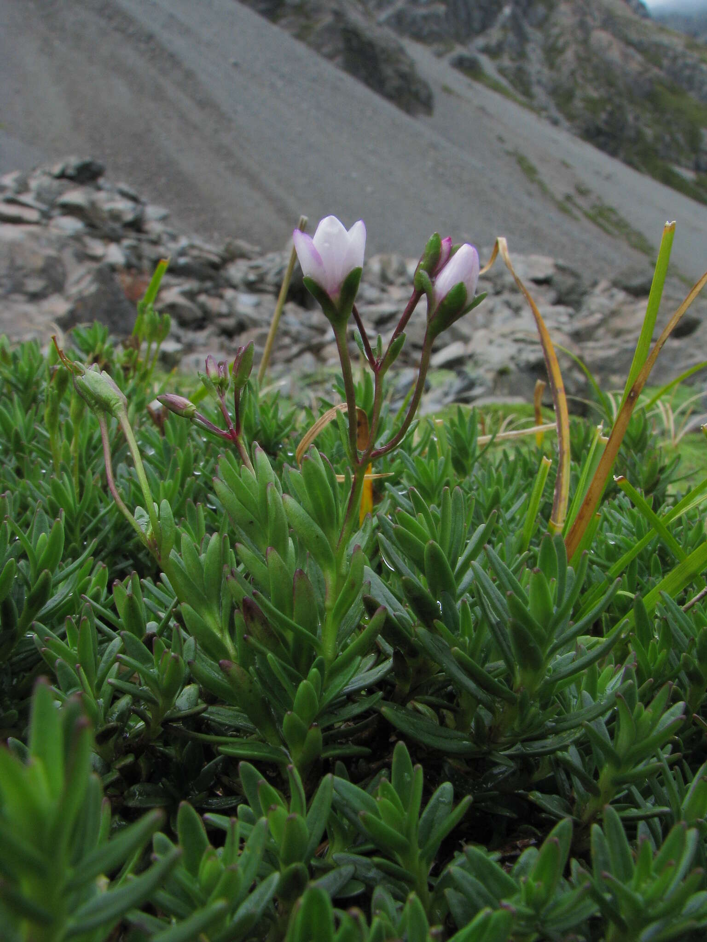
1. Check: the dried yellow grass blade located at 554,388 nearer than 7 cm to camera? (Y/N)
N
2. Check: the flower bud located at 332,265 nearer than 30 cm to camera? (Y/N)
Y
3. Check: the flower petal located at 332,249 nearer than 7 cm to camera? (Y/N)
N
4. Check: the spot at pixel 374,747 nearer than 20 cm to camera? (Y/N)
Y
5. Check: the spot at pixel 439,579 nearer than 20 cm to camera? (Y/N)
Y
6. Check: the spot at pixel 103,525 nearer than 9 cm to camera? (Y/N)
N
